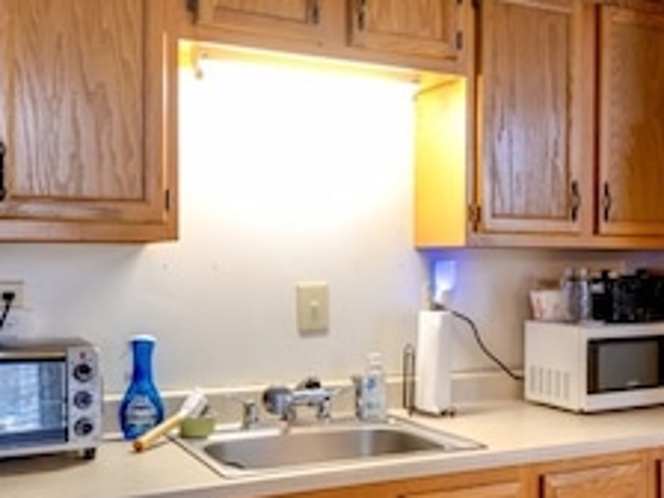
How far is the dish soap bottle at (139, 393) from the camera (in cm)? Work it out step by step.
Edge pixels: (140, 335), (140, 437)
Physical size ≈ 25.5 cm
Size in the image = 437 - 335 = 102 px
Focal length ≈ 870 px
Distance = focal length × physical size / size in the image = 870 × 25.5 / 102 = 217.5 cm
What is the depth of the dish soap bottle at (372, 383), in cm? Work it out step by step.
Edge pixels: (369, 354), (372, 423)
Physical size ≈ 19.6 cm
Size in the image = √((372 - 369)² + (423 - 354)²) = 69 px
Distance = focal length × physical size / size in the image = 870 × 19.6 / 69 = 247.1 cm
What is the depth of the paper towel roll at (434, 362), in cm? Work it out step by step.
Edge pixels: (435, 308), (432, 416)
Physical size ≈ 31.4 cm
Size in the image = √((435 - 432)² + (416 - 308)²) = 108 px
Distance = focal length × physical size / size in the image = 870 × 31.4 / 108 = 252.9 cm
